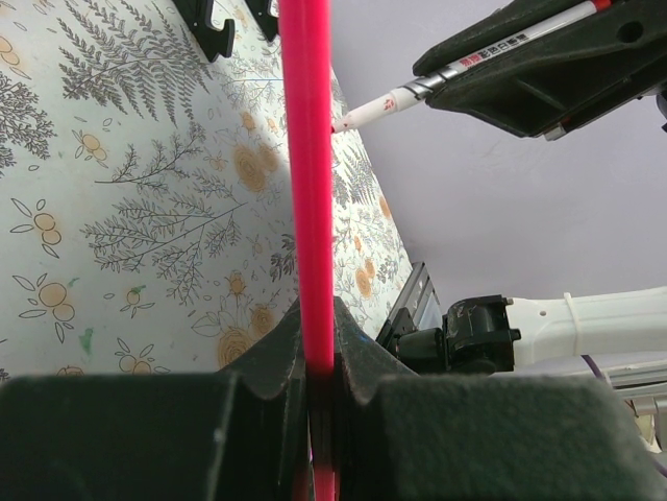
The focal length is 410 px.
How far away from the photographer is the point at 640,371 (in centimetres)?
67.9

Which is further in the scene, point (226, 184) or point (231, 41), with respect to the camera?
point (231, 41)

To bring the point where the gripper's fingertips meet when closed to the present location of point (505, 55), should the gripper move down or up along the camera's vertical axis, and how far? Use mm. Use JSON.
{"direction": "up", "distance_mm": 100}

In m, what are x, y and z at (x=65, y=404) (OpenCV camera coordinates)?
(-0.021, 0.012, 0.032)

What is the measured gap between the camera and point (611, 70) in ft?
0.606

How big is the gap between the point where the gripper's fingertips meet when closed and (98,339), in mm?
130

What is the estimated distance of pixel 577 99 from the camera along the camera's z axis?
7.71 inches

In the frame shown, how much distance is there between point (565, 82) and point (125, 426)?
8.88 inches

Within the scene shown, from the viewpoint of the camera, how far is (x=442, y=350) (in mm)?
487

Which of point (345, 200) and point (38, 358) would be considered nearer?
point (38, 358)

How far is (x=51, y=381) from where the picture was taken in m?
0.033

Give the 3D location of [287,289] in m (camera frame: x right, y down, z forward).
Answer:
(-0.034, 0.031, 0.367)

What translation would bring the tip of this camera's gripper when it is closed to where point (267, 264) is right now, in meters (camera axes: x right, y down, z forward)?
(-0.048, -0.009, 0.203)

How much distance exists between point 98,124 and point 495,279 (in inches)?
27.57

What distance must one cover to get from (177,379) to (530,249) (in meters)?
0.784

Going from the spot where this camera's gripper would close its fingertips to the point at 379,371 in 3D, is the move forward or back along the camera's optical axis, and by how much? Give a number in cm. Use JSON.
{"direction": "back", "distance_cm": 6.8}

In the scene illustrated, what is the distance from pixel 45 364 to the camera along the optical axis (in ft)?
0.596

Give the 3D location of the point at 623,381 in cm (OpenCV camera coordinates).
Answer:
(50.0, 21.2, 67.5)

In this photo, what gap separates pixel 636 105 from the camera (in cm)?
59.5

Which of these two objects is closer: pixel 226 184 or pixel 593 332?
pixel 226 184

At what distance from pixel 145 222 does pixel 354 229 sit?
33.5 centimetres

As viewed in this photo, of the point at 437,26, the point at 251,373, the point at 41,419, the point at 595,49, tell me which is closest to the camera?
the point at 41,419

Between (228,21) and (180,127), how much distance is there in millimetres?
114

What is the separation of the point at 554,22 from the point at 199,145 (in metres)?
0.247

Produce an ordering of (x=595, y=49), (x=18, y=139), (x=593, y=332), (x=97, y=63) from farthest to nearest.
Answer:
(x=593, y=332), (x=97, y=63), (x=18, y=139), (x=595, y=49)

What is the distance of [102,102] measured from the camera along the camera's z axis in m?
0.251

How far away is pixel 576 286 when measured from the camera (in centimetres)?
71.8
